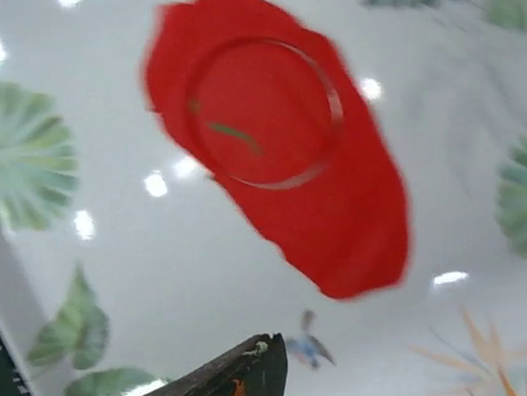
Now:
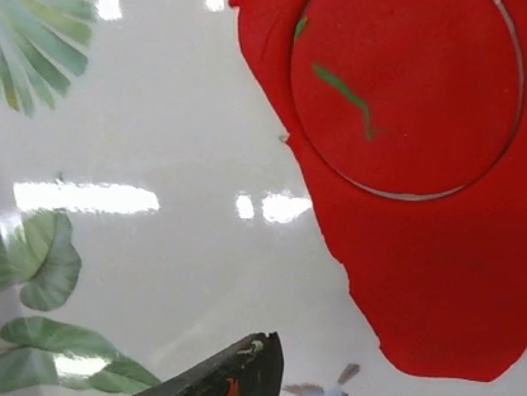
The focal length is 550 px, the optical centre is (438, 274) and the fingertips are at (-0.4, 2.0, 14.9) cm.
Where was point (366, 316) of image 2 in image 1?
[302, 271]
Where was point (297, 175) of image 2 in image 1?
[225, 197]
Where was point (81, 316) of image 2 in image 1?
[116, 359]
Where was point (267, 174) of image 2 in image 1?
[206, 204]
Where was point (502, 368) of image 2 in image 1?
[401, 269]
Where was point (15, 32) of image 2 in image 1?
[30, 181]
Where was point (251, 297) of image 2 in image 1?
[225, 299]
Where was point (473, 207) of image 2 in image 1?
[336, 171]
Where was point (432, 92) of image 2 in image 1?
[283, 113]
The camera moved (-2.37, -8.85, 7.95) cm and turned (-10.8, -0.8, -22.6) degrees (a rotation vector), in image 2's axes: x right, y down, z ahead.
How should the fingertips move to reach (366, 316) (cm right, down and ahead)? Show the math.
Same point in image 1: (302, 271)
Lens distortion: small
With the camera's turn undone = (302, 271) rotated by (10.8, 0.8, 22.6) degrees = (339, 116)
Parallax in y = 116 - 316 = -200 px
Pixels from centre = 116 - 274 = -158 px
Depth = (focal length · move down - pixels from centre · move ahead) / parallax = (550 · (-8.85) - (-158) · 7.95) / (-200) = (-4867.5 - (-1256.1)) / (-200) = -3611.4 / (-200) = 18.1 cm
Right of the camera = (x - centre x) · depth / focal length = (366 - 438) · 18.1 / 550 = -2.4 cm
Down from the camera = (y - centre y) · depth / focal length = (316 - 274) · 18.1 / 550 = 1.4 cm
Offset = (right, down, depth) - fingertips = (-2.4, 1.4, 18.1) - (-0.4, 2.0, 14.9) = (-2.0, -0.6, 3.2) cm
Between the fingers? no
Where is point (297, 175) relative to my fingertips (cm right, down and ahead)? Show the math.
Same point in image 1: (225, 197)
Lens distortion: small
With the camera's turn undone = (225, 197) rotated by (10.8, 0.8, 22.6) degrees = (290, 10)
Parallax in y = 10 - 175 = -165 px
Pixels from centre = 10 - 274 = -264 px
Depth = (focal length · move down - pixels from centre · move ahead) / parallax = (550 · (-8.85) - (-264) · 7.95) / (-165) = (-4867.5 - (-2098.8)) / (-165) = -2768.7 / (-165) = 16.8 cm
Right of the camera = (x - centre x) · depth / focal length = (297 - 438) · 16.8 / 550 = -4.3 cm
Down from the camera = (y - centre y) · depth / focal length = (175 - 274) · 16.8 / 550 = -3.0 cm
Offset = (right, down, depth) - fingertips = (-4.3, -3.0, 16.8) - (-0.4, 2.0, 14.9) = (-3.9, -5.0, 1.9) cm
Between the fingers? no
